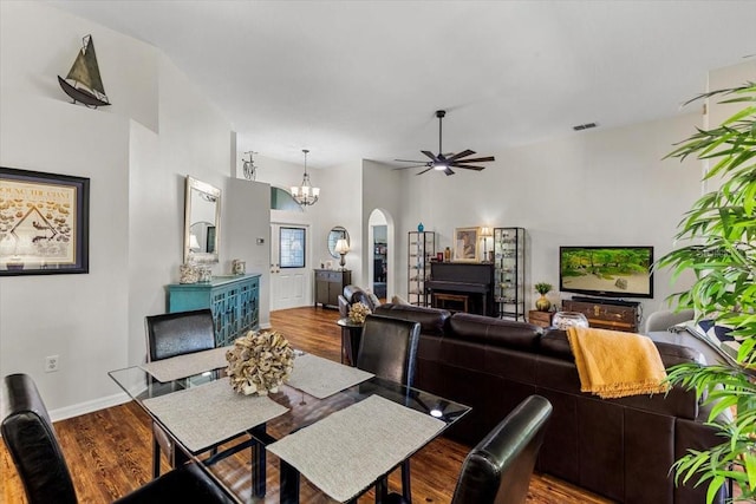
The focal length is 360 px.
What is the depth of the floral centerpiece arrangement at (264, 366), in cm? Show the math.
Edge pixels: (225, 357), (294, 357)
Real size: about 31.3 cm
Size in the image = 294 - 225 = 69 px
Distance from the camera = focal length * real size / size in the image = 360 * 31.3 / 69 = 163.3 cm
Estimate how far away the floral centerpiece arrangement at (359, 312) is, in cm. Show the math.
Edge pixels: (348, 313), (371, 313)
Real size: about 23.5 cm
Size in the image = 371 - 348 = 23 px
Distance from the camera = focal length * real size / size in the image = 360 * 23.5 / 23 = 367.8 cm
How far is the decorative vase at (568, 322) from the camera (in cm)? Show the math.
Edge pixels: (551, 321), (588, 323)
Real size: about 29.1 cm
Size in the image = sqrt((588 - 551)^2 + (323 - 321)^2) = 37 px
Distance from the camera = focal length * real size / size in the image = 360 * 29.1 / 37 = 283.1 cm
